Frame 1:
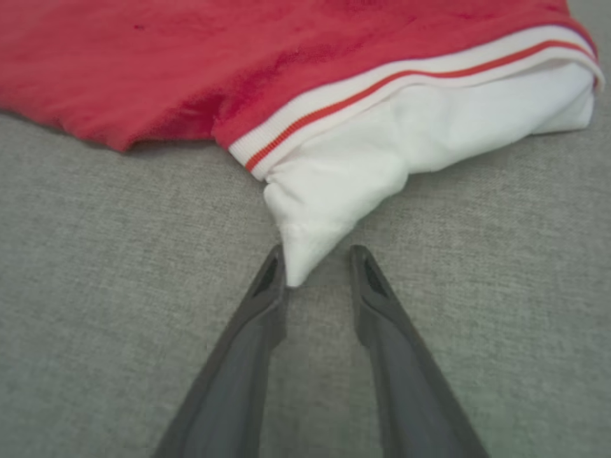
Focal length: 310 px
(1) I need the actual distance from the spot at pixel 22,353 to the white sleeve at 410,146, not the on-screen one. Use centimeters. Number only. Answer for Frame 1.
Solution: 13.8
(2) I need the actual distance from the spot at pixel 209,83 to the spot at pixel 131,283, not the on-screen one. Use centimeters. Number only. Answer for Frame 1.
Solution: 7.5
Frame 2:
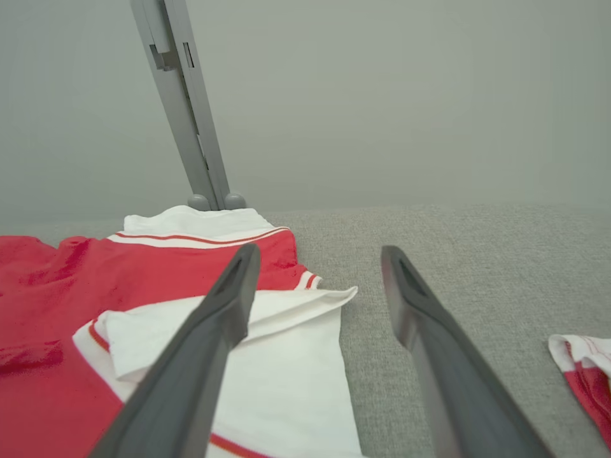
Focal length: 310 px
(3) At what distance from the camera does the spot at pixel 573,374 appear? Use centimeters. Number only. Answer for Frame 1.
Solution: 7.9
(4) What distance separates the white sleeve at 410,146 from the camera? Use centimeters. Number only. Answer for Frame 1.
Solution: 9.4
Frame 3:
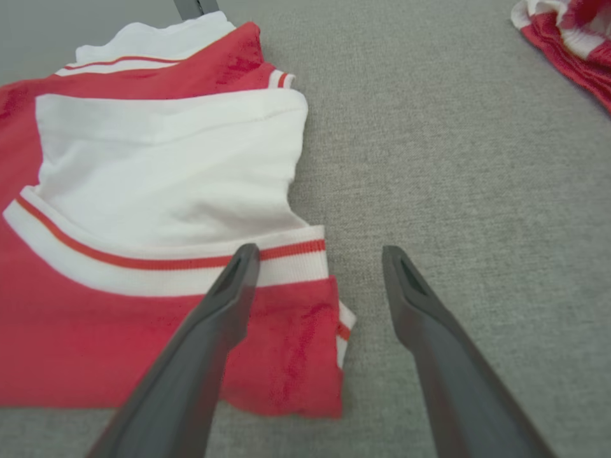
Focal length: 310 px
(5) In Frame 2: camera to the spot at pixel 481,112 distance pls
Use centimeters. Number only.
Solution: 51.3
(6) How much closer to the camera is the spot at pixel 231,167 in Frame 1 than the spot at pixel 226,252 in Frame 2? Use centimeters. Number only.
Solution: 12.8
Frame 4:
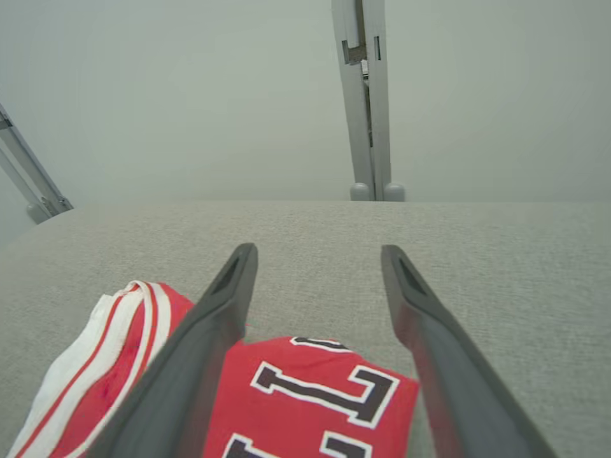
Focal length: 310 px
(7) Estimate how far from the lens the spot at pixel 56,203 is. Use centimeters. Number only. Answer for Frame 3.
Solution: 14.7
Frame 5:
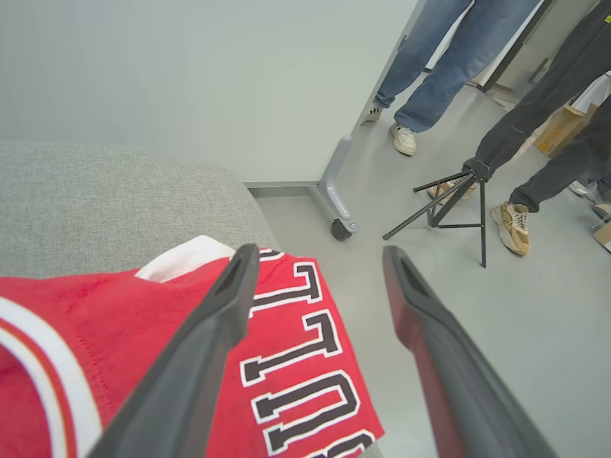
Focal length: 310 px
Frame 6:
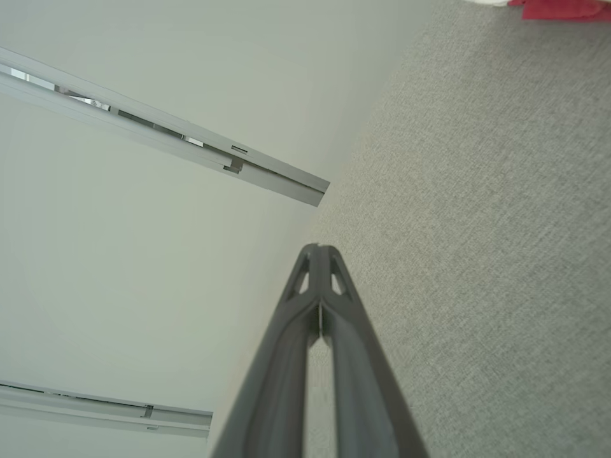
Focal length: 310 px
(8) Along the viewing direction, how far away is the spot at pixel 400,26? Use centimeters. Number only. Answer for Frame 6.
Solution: 59.1
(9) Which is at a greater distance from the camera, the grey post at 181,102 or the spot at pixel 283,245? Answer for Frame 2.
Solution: grey post at 181,102
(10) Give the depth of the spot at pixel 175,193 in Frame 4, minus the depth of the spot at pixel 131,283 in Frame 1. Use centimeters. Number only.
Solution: 71.6
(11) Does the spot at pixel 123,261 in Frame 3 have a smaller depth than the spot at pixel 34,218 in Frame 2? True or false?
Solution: true
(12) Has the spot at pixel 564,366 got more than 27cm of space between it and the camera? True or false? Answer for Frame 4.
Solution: false
